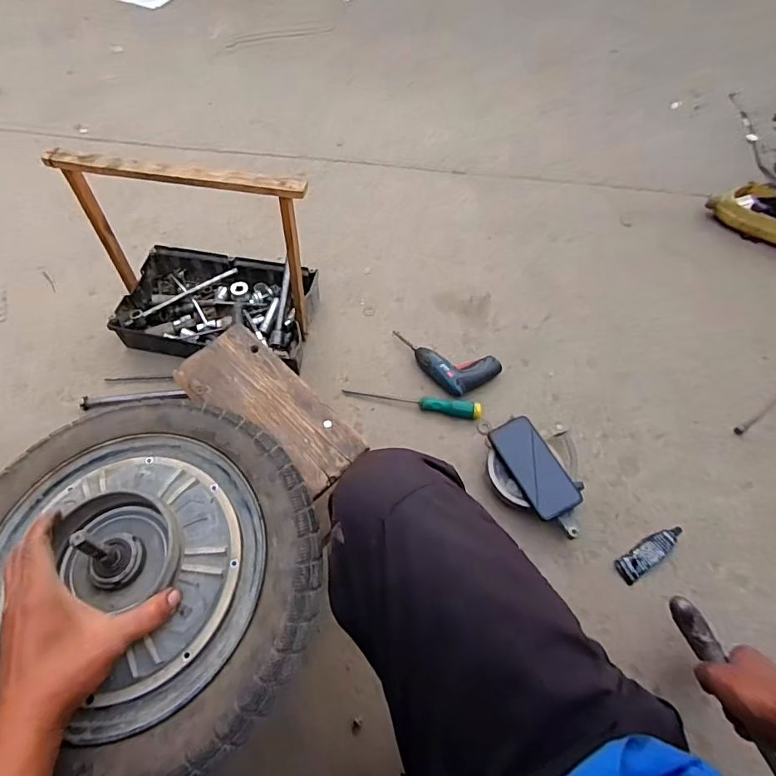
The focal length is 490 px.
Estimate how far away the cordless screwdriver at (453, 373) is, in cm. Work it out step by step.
Opposite edges: (393, 334), (500, 362)
True span across the view ~ 21.7 cm
Span in pixels = sqrt((500 - 393)**2 + (362 - 334)**2) = 111 px
Depth = focal length * true span / span in pixels = 490 * 21.7 / 111 = 95.8 cm
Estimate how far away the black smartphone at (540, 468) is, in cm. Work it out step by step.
Opposite edges: (501, 424), (567, 514)
True span across the view ~ 18.4 cm
Span in pixels = sqrt((567 - 501)**2 + (514 - 424)**2) = 112 px
Depth = focal length * true span / span in pixels = 490 * 18.4 / 112 = 80.5 cm
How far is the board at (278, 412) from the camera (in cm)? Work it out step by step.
Opposite edges: (200, 350), (337, 479)
True span across the view ~ 24.3 cm
Span in pixels = sqrt((337 - 200)**2 + (479 - 350)**2) = 188 px
Depth = focal length * true span / span in pixels = 490 * 24.3 / 188 = 63.3 cm
